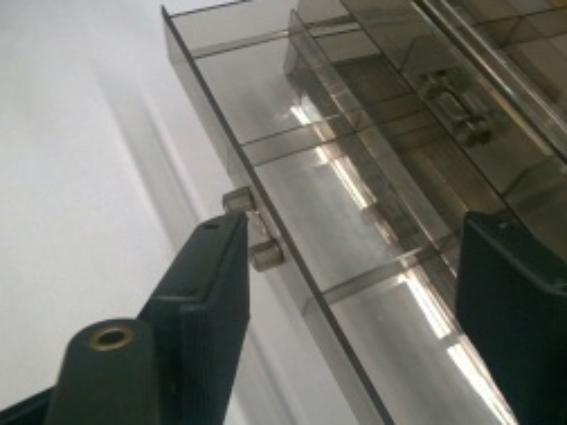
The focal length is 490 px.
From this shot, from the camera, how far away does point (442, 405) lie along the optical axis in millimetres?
204

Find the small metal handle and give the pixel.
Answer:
(250, 225)

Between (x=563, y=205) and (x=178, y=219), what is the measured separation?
16.3cm

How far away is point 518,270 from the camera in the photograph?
7.9 centimetres

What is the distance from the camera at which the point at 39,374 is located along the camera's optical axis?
0.188 metres

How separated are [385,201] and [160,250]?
0.366 feet

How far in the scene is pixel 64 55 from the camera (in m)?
0.280

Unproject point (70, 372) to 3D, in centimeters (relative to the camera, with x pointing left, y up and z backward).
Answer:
(2.6, -2.0, -6.2)

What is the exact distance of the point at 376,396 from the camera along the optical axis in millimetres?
145

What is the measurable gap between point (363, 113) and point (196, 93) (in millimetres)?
81

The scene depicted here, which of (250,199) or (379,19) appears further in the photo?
(379,19)

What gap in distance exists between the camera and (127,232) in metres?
0.226

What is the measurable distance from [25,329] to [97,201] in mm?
65

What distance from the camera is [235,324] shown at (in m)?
0.087

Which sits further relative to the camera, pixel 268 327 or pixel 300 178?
pixel 300 178

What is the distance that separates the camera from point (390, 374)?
0.683 ft

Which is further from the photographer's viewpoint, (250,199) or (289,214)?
(289,214)

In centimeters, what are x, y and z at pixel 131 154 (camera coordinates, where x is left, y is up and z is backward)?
(7.6, 2.9, -25.1)
